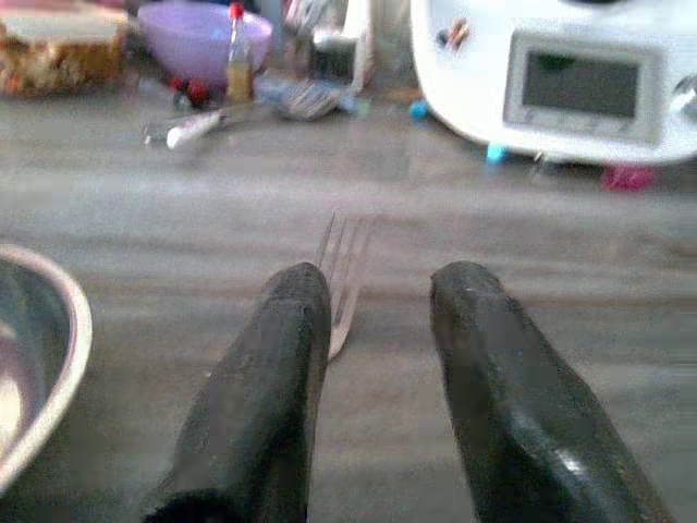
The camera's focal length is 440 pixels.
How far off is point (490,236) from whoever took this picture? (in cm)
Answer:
25.5 cm.
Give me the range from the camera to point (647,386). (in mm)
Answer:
165 mm.
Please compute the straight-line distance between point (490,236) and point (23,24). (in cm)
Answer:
39.9 cm.
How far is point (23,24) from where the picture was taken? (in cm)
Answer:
35.4 cm.
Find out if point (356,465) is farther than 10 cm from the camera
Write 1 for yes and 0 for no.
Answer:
1
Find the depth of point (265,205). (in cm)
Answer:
25.9 cm.
